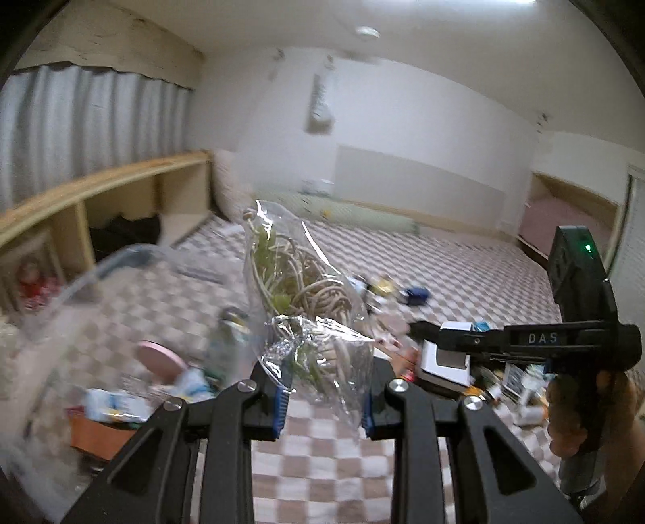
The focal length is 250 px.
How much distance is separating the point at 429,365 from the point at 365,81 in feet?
4.34

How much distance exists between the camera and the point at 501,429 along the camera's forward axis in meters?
0.05

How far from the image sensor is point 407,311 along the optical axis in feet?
2.18

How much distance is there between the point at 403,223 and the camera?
4.157ft

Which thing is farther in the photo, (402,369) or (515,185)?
(515,185)

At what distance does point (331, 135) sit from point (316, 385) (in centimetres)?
132.2

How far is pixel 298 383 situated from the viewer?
85 mm

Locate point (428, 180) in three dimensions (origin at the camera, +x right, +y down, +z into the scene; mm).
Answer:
(630, -554, 1265)

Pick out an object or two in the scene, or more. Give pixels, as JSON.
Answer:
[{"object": "bin", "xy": [101, 322]}]

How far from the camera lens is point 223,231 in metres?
0.92

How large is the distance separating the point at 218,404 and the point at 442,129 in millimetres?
1543

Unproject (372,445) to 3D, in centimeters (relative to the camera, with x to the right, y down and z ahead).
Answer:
(8.2, 26.6, 31.7)

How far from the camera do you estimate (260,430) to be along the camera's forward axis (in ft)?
0.21

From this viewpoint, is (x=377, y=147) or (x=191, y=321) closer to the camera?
(x=191, y=321)

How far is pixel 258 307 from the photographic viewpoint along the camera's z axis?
0.318 ft

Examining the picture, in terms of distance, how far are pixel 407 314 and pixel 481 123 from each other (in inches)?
52.43

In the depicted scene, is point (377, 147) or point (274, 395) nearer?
point (274, 395)

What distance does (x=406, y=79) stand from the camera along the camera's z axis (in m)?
0.97
